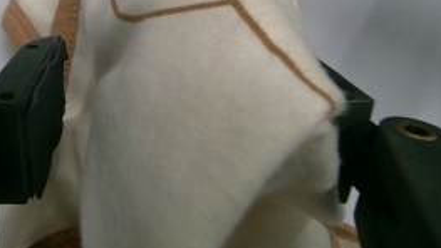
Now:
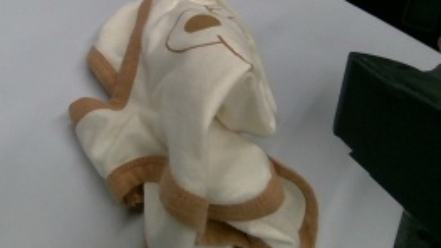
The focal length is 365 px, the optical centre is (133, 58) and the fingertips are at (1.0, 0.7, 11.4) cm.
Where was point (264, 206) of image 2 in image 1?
out of view
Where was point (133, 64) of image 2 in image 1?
[69, 28]
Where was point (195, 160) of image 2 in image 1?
out of view
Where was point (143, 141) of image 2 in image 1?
[73, 198]
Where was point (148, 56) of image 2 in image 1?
[87, 15]
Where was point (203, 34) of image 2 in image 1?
out of view
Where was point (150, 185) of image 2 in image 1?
out of view
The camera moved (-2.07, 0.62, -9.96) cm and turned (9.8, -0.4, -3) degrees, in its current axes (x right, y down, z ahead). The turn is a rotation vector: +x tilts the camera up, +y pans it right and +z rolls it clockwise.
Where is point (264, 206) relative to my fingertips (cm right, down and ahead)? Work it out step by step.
Same point in image 1: out of view, so can't triangulate
Depth by eye ~ 16.4 cm
Right of the camera = (x - centre x) * depth / focal length = (264 - 133) * 16.4 / 365 = 5.9 cm
Down from the camera = (y - centre y) * depth / focal length = (206 - 58) * 16.4 / 365 = 6.6 cm
Offset = (right, down, depth) - fingertips = (5.9, 6.6, 16.4) - (1.0, 0.7, 11.4) = (4.9, 5.9, 5.0) cm
If I closed now, would that point be between the fingertips? no
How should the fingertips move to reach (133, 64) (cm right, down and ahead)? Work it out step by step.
Same point in image 1: (69, 28)
Lens distortion: small
Corrected for the turn = (69, 28) rotated by (-9.8, 0.4, 3) degrees = (72, 87)
Parallax in x = 72 - 133 = -61 px
Pixels from centre = 72 - 133 = -61 px
Depth = (focal length * move right - pixels from centre * move ahead) / parallax = (365 * (-2.07) - (-61) * (-9.96)) / (-61) = (-755.55 - 607.56) / (-61) = -1363.11 / (-61) = 22.3 cm
Right of the camera = (x - centre x) * depth / focal length = (133 - 133) * 22.3 / 365 = 0.0 cm
Down from the camera = (y - centre y) * depth / focal length = (64 - 58) * 22.3 / 365 = 0.4 cm
Offset = (right, down, depth) - fingertips = (0.0, 0.4, 22.3) - (1.0, 0.7, 11.4) = (-1.0, -0.3, 10.9) cm
If I closed now, would that point be between the fingertips? no
